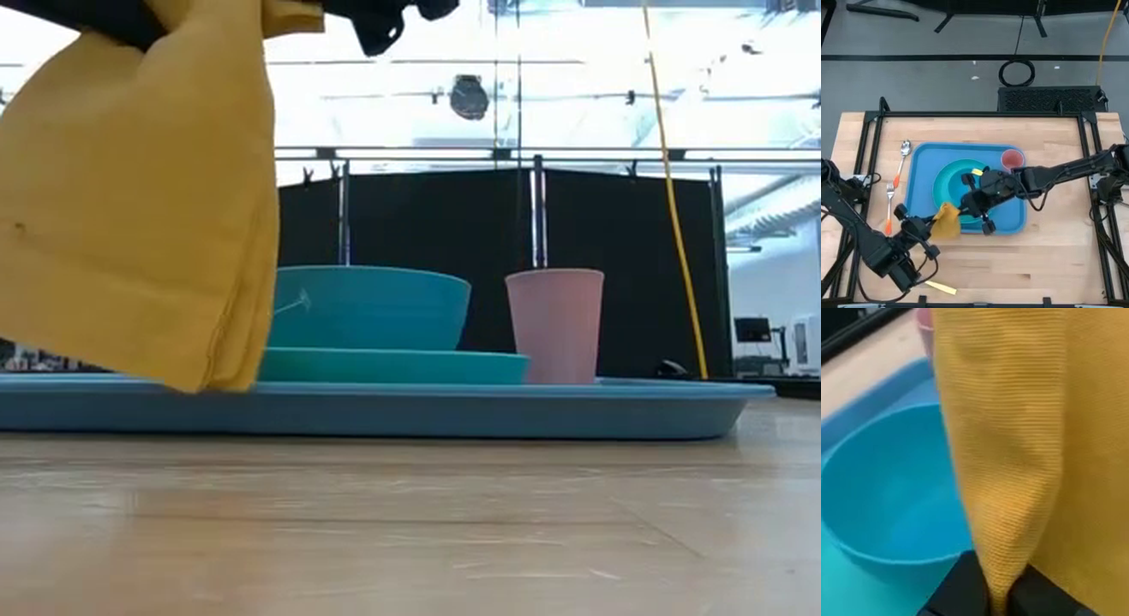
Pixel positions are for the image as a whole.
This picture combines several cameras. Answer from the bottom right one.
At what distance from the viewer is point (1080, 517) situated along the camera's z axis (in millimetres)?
116

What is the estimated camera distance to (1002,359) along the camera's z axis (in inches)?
3.46

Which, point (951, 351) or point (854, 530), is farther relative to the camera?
point (854, 530)

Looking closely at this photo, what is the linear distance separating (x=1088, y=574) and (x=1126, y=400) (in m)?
0.047

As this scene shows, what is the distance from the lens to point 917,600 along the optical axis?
0.977 feet

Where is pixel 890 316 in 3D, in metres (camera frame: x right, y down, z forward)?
(-0.131, -0.223, 0.687)

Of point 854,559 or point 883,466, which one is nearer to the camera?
point 854,559

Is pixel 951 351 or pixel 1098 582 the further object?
pixel 1098 582

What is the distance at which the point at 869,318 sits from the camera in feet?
2.202

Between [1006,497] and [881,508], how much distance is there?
0.852ft

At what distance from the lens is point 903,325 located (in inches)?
25.80

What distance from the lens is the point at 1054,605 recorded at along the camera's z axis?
0.074 meters

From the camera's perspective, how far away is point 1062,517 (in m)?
0.114

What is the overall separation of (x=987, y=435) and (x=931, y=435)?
26.7 cm

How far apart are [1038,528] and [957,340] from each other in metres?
0.042

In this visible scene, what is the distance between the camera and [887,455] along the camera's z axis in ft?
1.117

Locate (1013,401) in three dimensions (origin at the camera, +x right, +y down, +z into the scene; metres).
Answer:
(0.007, -0.012, 0.089)

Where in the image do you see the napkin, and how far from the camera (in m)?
[1076,442], 0.111 m
